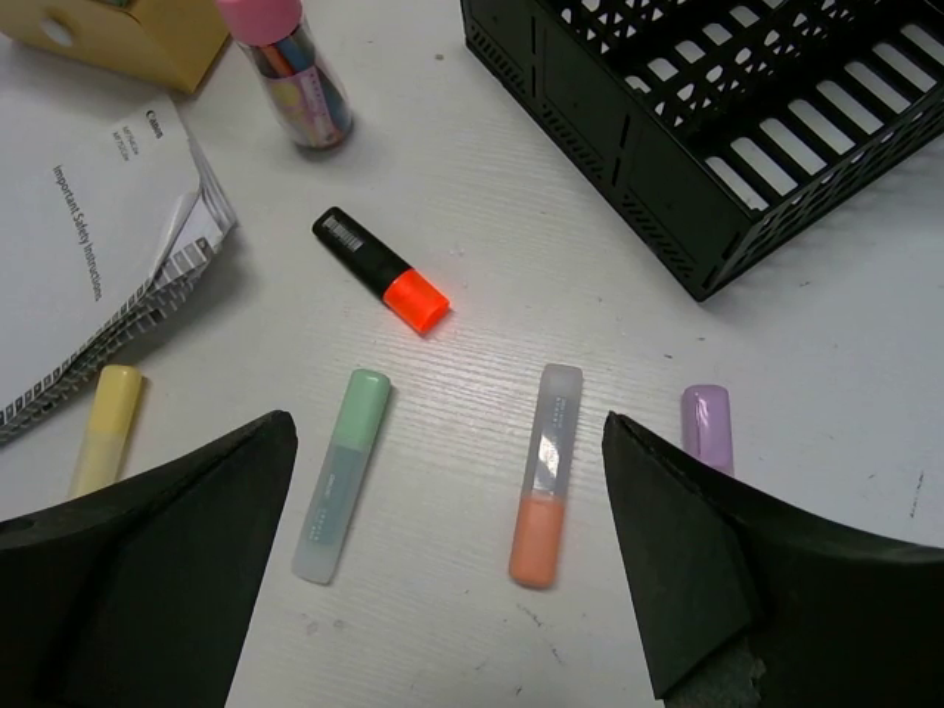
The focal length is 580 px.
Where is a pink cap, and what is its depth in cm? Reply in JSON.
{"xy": [257, 22], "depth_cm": 29.8}
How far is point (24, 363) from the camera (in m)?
0.362
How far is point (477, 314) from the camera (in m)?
0.352
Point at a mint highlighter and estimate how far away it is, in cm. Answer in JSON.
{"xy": [369, 387], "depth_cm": 32.8}
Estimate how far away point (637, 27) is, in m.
0.380
